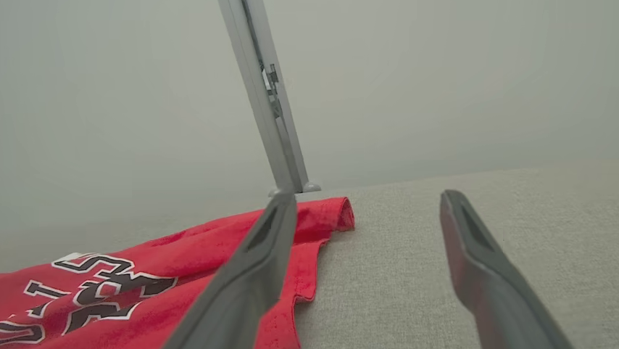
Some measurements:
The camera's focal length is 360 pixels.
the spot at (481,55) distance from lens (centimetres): 59.6
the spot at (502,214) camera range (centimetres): 33.1
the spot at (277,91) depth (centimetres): 71.7
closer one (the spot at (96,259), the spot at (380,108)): spot at (96,259)
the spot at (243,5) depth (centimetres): 66.6
